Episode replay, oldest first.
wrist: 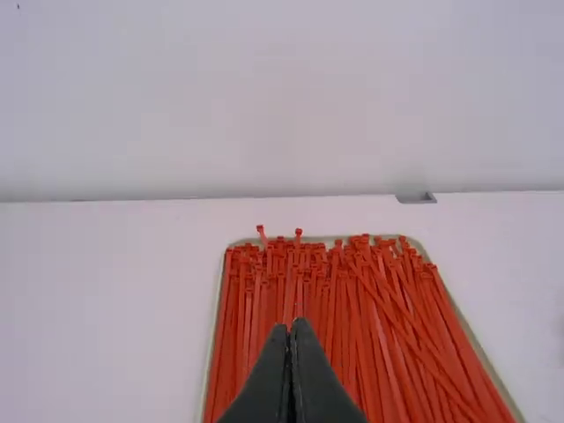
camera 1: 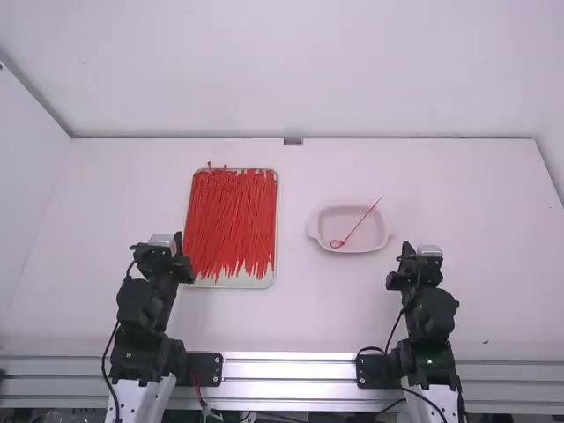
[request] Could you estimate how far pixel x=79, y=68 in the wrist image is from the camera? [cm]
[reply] 47.7
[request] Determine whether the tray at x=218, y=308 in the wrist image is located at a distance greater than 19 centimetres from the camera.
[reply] yes
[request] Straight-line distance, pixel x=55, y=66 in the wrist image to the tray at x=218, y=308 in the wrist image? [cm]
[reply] 40.8
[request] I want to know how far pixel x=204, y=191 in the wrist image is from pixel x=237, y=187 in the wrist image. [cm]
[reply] 5.6
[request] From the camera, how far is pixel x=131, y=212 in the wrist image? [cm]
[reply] 53.5
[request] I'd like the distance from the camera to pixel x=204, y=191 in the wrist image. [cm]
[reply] 59.3
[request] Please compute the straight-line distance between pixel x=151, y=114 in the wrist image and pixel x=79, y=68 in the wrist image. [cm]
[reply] 10.9
